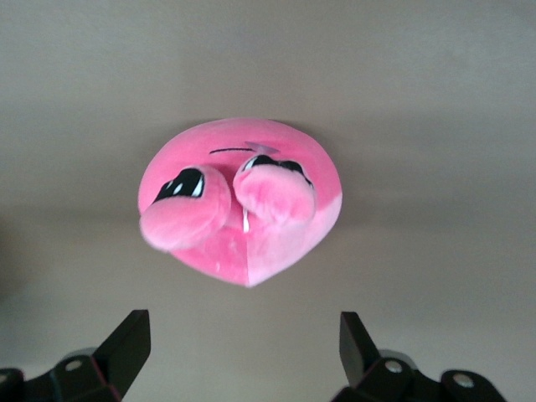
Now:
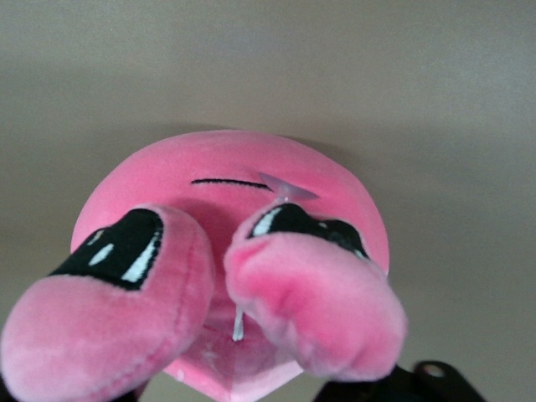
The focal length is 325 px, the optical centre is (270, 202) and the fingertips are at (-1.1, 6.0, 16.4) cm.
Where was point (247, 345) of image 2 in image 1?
[252, 235]
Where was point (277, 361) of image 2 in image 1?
[270, 243]
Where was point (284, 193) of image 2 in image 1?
[261, 150]
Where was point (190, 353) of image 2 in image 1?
[222, 249]
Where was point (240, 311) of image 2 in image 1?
[245, 212]
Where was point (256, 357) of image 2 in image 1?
[258, 242]
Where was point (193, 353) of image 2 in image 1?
[223, 248]
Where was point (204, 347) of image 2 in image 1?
[229, 241]
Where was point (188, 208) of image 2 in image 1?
[211, 165]
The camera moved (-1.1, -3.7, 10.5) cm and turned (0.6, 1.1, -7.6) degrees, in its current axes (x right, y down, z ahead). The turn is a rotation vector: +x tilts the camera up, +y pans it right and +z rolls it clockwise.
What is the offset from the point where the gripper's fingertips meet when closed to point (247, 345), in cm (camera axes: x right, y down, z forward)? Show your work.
In image 1: (252, 235)
Lens distortion: small
Corrected for the turn = (252, 235) rotated by (-0.6, -1.1, 7.6) degrees = (241, 235)
Parallax in y = 235 - 345 = -110 px
Pixels from centre = 235 - 202 = 33 px
Depth = (focal length * move down - pixels from centre * move ahead) / parallax = (325 * (-3.7) - 33 * 10.5) / (-110) = (-1202.5 - 346.5) / (-110) = -1549 / (-110) = 14.1 cm
Right of the camera = (x - centre x) * depth / focal length = (247 - 270) * 14.1 / 325 = -1.0 cm
Down from the camera = (y - centre y) * depth / focal length = (345 - 202) * 14.1 / 325 = 6.2 cm
From the fingertips = (right, down, depth) - fingertips = (-1.0, 6.2, 14.1) - (-1.1, 6.0, 16.4) = (0.1, 0.2, -2.3) cm
Is that point where the fingertips would close? yes
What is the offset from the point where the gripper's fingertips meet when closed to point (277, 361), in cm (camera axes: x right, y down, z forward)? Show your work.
In image 1: (270, 243)
Lens distortion: small
Corrected for the turn = (270, 243) rotated by (-0.6, -1.1, 7.6) degrees = (258, 246)
Parallax in y = 246 - 361 = -115 px
Pixels from centre = 246 - 202 = 44 px
Depth = (focal length * move down - pixels from centre * move ahead) / parallax = (325 * (-3.7) - 44 * 10.5) / (-115) = (-1202.5 - 462) / (-115) = -1664.5 / (-115) = 14.5 cm
Right of the camera = (x - centre x) * depth / focal length = (277 - 270) * 14.5 / 325 = 0.3 cm
Down from the camera = (y - centre y) * depth / focal length = (361 - 202) * 14.5 / 325 = 7.1 cm
From the fingertips = (right, down, depth) - fingertips = (0.3, 7.1, 14.5) - (-1.1, 6.0, 16.4) = (1.4, 1.1, -1.9) cm
Is that point where the fingertips would close? yes
